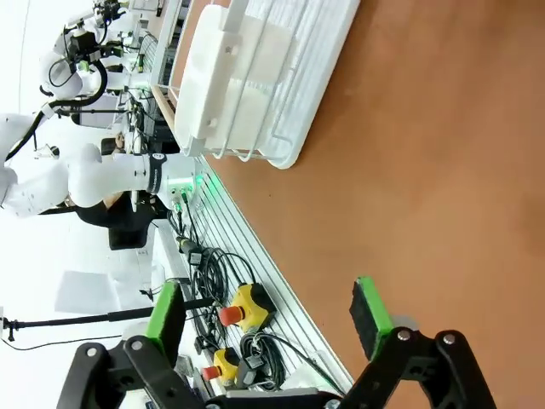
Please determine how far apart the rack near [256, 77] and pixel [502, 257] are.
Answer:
28.7cm
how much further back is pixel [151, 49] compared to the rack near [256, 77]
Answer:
172.3cm
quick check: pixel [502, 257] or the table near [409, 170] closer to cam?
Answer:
pixel [502, 257]
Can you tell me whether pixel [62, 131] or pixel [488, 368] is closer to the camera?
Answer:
pixel [488, 368]
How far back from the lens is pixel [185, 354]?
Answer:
109.2cm
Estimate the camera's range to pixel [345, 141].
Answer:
33.2cm
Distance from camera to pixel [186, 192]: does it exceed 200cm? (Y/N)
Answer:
N
